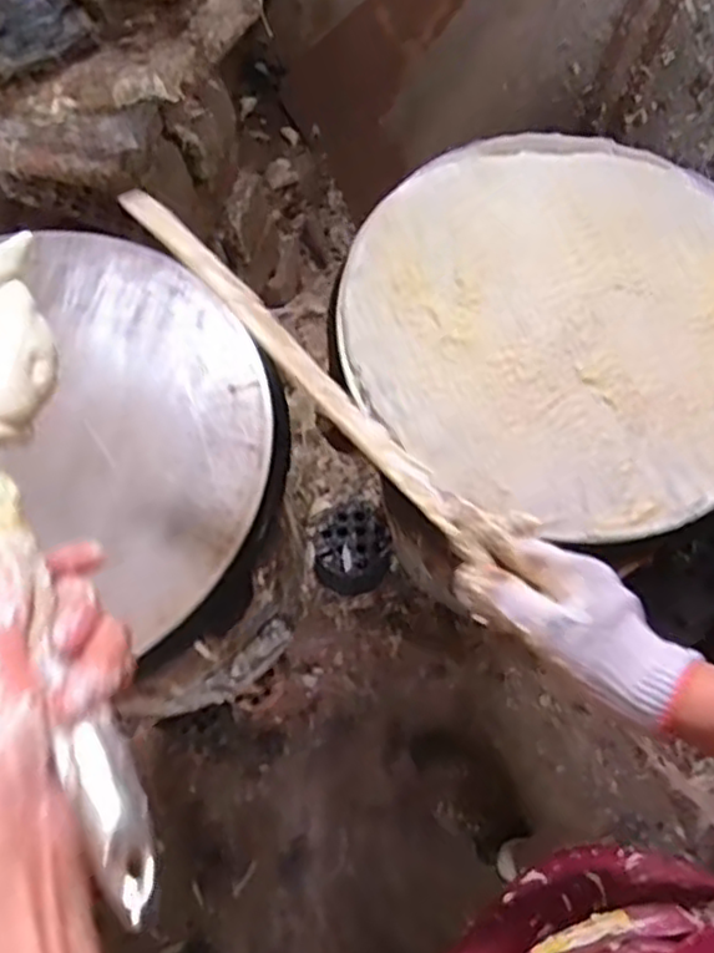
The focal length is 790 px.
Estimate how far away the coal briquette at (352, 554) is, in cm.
100.9
